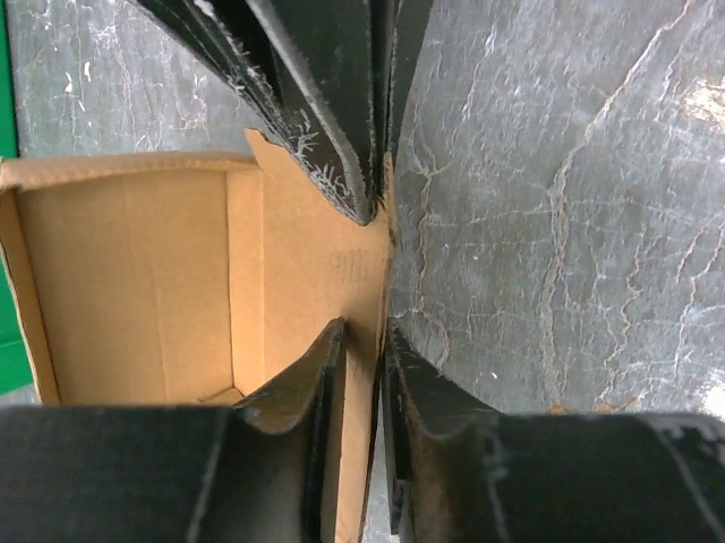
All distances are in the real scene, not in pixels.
Distance (the point at (x=352, y=140), the point at (x=671, y=74)): 9.5 centimetres.
greater camera distance (the point at (x=74, y=119), the point at (x=178, y=85)): The point at (x=74, y=119).
farther from camera (the point at (x=467, y=412) vs the point at (x=286, y=103)): The point at (x=286, y=103).
the point at (x=603, y=123) camera range: 13.1 centimetres.
estimated depth of the point at (x=671, y=74): 12.0 centimetres.
camera-to-point at (x=352, y=140) distance: 9.2 centimetres.
3D distance between the point at (x=467, y=412) and the point at (x=603, y=123): 10.2 centimetres.
